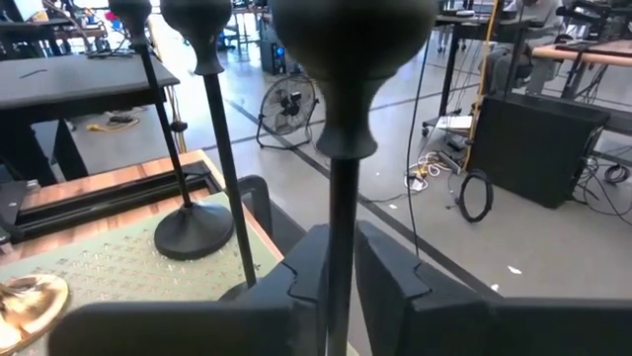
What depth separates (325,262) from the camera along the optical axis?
7.4cm

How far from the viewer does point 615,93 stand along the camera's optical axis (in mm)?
2553

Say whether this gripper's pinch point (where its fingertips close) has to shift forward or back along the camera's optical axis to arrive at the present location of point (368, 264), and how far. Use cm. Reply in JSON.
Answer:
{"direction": "back", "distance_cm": 2.3}

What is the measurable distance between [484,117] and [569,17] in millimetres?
903

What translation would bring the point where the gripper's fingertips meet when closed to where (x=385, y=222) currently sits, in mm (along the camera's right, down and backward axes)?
(407, 225, -1732)

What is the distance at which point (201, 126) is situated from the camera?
3.112 metres

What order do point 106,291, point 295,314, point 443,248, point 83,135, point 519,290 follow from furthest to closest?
point 83,135 > point 443,248 > point 519,290 > point 106,291 > point 295,314

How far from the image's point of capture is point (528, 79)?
216.7 centimetres

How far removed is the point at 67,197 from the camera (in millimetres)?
606

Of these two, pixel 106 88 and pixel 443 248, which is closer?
pixel 106 88

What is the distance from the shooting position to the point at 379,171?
233.2 centimetres

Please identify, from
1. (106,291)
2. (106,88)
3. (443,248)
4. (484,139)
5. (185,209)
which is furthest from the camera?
(484,139)

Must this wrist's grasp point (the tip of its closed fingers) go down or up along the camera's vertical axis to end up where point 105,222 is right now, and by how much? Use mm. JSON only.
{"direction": "down", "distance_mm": 55}

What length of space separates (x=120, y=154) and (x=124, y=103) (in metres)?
2.217

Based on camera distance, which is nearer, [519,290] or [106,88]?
[106,88]

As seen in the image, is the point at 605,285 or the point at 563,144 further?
the point at 563,144

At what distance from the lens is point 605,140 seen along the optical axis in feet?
7.285

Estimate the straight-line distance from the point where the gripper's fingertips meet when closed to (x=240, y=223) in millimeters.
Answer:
70

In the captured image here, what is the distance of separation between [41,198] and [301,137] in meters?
2.320

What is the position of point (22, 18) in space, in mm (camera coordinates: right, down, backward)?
(-2527, -1401, -2759)

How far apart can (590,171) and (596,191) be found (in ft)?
0.432

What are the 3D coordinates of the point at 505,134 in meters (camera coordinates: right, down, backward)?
(1.159, -0.269, -1.913)

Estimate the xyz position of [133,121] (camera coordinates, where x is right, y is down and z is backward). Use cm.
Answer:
(-189.9, -61.8, -336.3)

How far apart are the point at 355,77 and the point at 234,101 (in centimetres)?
388.5

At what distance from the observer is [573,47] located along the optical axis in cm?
185.0

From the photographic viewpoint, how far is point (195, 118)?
3.302 m

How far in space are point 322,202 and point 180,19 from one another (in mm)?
1919
